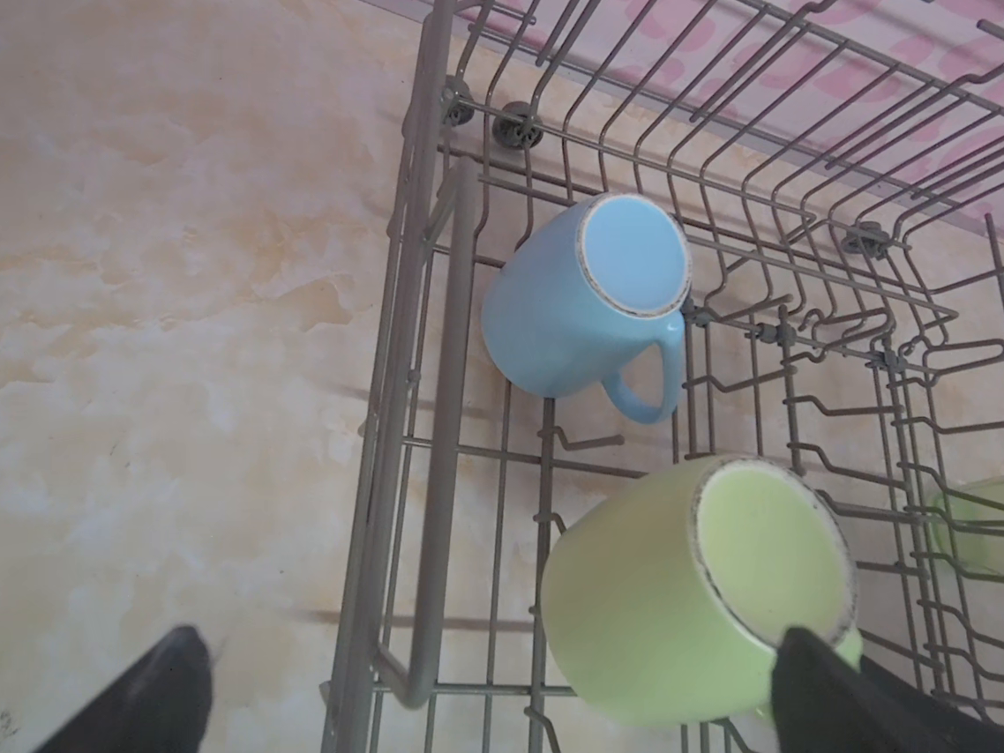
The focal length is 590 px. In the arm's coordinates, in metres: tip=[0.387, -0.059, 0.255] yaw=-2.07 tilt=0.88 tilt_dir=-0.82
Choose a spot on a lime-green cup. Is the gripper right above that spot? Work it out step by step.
Lime-green cup: pixel (704, 561)
Spot straight below the gripper: (414, 639)
Error right in the picture ≈ 0.092 m
Error up in the picture ≈ 0.015 m
Picture right, in the arm's axes = (cos(yaw), sin(yaw)) = (cos(-2.07), sin(-2.07)) = (-0.479, -0.878)
Picture up, in the arm's axes = (-sin(yaw), cos(yaw)) = (0.878, -0.479)
Move = error right * picture right + error up * picture up = 0.092 * (-0.479, -0.878) + 0.015 * (0.878, -0.479) = (-0.031, -0.088) m
Target = tip + move = (0.387, -0.059) + (-0.031, -0.088) = (0.356, -0.147) m
Distance to move = sqrt((-0.031)^2 + (-0.088)^2) = 0.093 m
Lined up (within 0.02 m)? 0.093 >= 0.02, so no
